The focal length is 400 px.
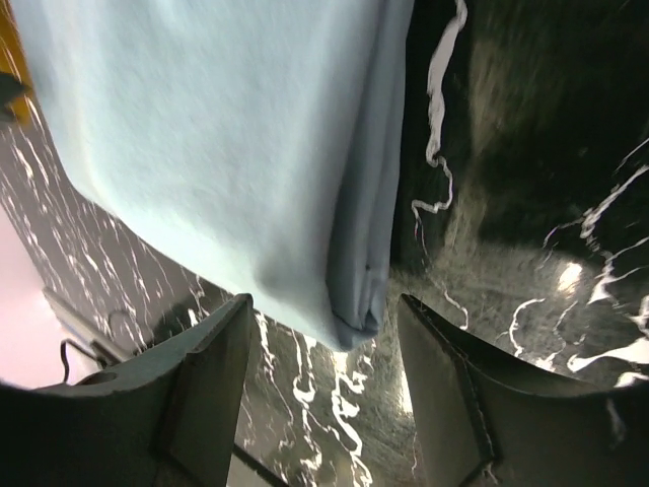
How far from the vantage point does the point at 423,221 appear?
16.8cm

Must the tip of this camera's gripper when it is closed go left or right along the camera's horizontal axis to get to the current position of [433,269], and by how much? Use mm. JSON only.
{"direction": "right", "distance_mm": 48}

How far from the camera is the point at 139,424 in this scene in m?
0.060

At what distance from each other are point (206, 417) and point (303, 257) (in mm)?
65

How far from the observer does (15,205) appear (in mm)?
605

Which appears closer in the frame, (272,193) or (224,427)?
(224,427)

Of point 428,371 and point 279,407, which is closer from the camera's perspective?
point 428,371

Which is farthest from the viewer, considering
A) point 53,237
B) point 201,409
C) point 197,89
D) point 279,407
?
point 53,237

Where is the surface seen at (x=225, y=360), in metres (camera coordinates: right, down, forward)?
(-0.028, 0.031, 0.109)

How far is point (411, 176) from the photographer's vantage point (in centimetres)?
16.1

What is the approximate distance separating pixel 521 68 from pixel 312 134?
0.221 ft

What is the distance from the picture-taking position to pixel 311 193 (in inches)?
5.29

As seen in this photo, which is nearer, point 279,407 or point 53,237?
point 279,407

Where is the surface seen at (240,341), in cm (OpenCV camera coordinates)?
(-2.8, 3.0, 12.8)

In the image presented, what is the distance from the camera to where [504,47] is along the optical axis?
12.1 centimetres

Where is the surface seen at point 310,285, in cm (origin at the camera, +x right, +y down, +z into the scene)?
(-0.7, 1.4, 14.6)

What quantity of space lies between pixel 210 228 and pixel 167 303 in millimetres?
267

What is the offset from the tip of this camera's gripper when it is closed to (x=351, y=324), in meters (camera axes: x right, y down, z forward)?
(0.011, 0.011, 0.011)

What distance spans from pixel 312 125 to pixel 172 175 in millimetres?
75

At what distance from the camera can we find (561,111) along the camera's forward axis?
119 mm

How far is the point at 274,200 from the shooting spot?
14.4 cm

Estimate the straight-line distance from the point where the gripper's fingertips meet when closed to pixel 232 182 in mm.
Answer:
57

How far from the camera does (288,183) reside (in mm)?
138

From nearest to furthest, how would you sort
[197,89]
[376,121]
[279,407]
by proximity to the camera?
[376,121], [197,89], [279,407]

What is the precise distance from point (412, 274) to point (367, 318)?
0.034 meters

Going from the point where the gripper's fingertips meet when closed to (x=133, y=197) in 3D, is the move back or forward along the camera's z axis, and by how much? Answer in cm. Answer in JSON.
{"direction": "forward", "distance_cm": 3.9}

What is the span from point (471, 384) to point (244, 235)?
10.5 centimetres
